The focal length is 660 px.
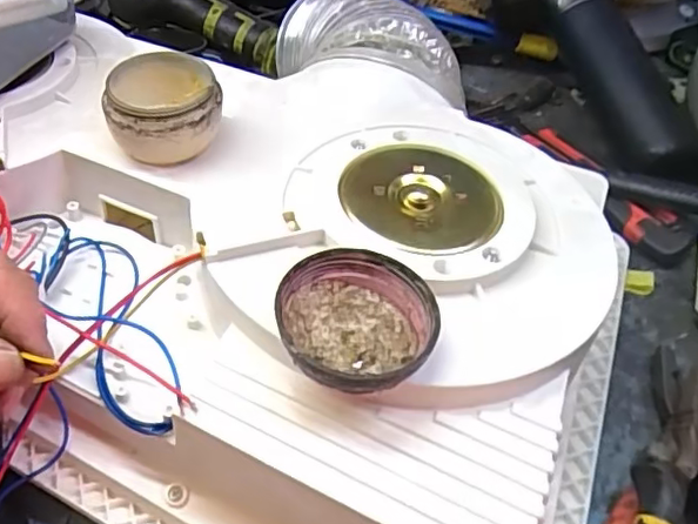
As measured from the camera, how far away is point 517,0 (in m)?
0.57

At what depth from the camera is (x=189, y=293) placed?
35.0 cm

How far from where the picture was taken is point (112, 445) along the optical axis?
319mm

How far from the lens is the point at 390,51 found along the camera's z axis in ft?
1.42

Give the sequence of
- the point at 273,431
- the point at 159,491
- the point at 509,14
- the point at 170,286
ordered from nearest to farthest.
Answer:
the point at 273,431
the point at 159,491
the point at 170,286
the point at 509,14

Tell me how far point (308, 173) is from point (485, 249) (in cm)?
10.2

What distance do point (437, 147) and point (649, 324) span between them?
170 millimetres

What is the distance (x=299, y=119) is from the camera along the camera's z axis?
392 millimetres

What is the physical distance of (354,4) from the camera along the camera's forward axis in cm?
45.7

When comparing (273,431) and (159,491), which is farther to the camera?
(159,491)

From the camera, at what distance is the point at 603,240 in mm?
349

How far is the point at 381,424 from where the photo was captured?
0.28 m

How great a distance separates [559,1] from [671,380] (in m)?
0.29

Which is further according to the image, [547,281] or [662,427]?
[662,427]

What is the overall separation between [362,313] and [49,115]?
0.738ft

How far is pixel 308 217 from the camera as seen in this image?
325 mm

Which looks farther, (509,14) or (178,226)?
(509,14)

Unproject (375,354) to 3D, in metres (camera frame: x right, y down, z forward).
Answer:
(0.009, 0.036, 0.279)

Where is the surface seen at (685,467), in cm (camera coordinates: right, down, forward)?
(14.7, 8.8, 33.9)

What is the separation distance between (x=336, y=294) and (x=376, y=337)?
0.03 meters

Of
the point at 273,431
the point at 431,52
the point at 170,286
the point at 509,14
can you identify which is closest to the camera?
the point at 273,431

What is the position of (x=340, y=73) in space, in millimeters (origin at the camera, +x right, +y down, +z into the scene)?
(-6, -122, 422)

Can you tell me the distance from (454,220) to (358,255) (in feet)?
0.21
